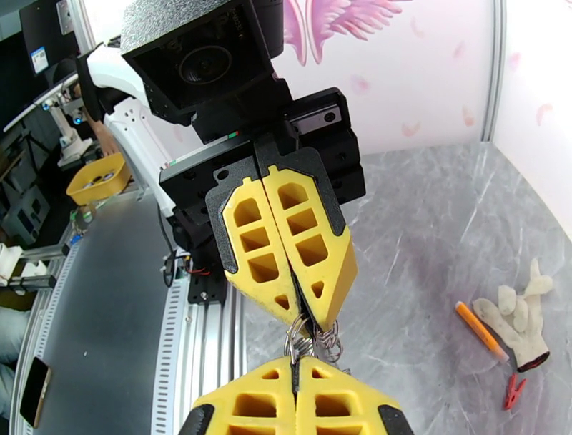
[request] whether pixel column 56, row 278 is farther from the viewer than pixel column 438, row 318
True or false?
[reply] true
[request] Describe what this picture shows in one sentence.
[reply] Yellow and black robot gripper fingers meet around some small shiny metal items above a grey marbled surface, where a glove, an orange stick-like object and a small red clip lie to the right.
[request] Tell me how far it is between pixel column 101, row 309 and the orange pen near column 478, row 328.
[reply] ~0.676 metres
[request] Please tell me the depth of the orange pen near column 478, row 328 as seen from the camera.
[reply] Somewhere near 0.365 metres.
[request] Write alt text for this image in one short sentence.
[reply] Two yellow robot grippers meet over a grey marbled work surface.
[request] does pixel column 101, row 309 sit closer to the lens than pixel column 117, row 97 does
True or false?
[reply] false
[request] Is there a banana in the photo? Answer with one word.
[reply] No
